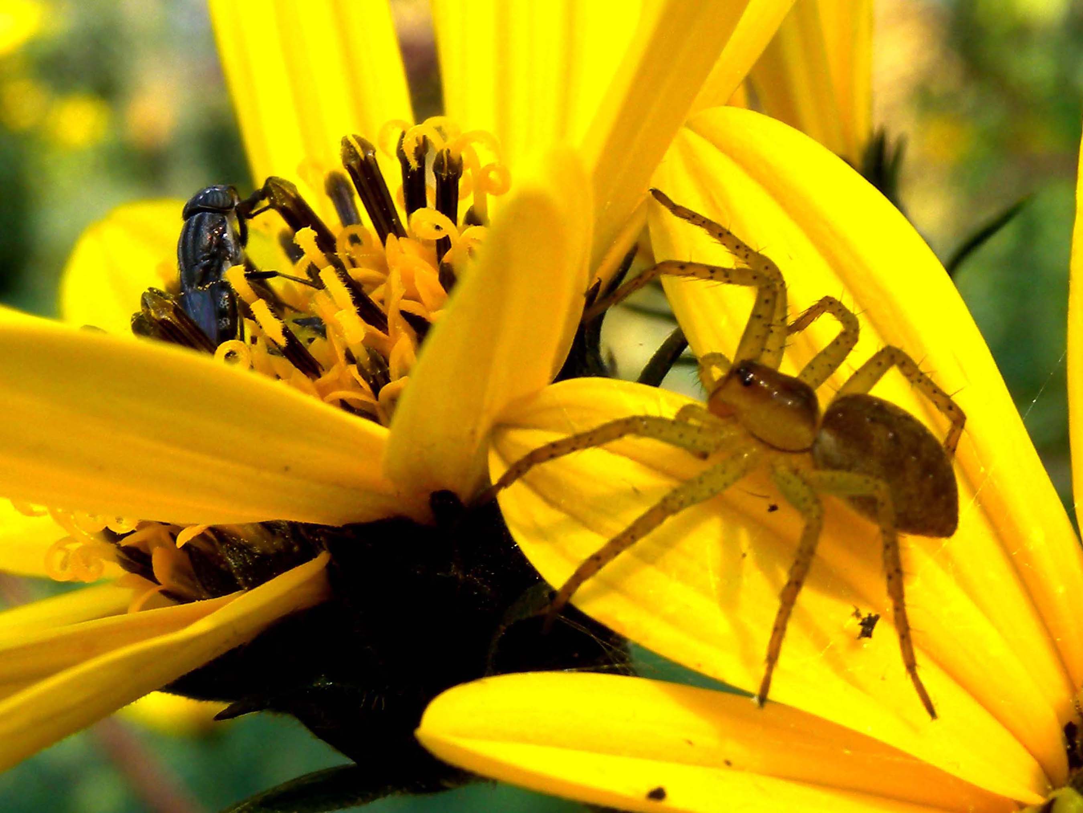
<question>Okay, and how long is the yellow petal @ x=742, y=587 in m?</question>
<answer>0.024</answer>
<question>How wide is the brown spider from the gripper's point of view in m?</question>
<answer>0.017</answer>
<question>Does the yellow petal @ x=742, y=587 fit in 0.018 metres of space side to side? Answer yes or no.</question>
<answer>yes</answer>
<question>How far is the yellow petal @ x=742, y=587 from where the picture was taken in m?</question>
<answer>0.063</answer>
